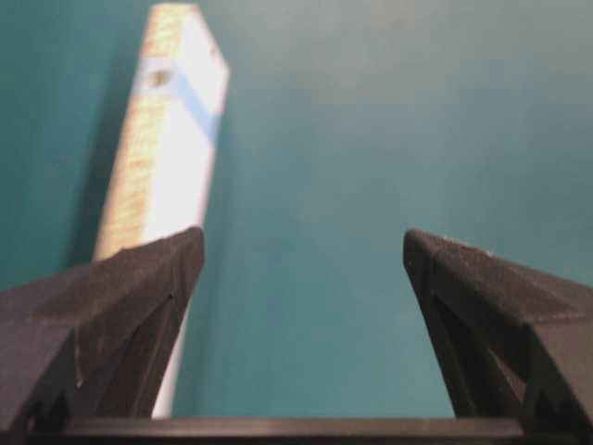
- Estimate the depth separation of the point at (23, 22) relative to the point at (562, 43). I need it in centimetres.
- 4.8 cm
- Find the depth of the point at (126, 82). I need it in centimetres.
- 30.5 cm
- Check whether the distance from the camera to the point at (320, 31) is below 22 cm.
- no
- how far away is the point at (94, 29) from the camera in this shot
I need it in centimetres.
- 31.6 cm
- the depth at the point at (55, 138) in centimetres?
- 30.1 cm
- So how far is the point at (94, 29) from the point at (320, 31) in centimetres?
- 12.2 cm
